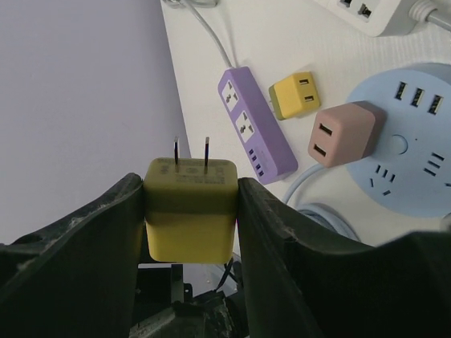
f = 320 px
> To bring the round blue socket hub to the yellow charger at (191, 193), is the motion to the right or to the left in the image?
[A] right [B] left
B
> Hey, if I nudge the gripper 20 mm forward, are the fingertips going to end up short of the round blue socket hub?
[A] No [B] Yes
B
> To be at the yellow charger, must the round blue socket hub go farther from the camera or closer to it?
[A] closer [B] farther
A
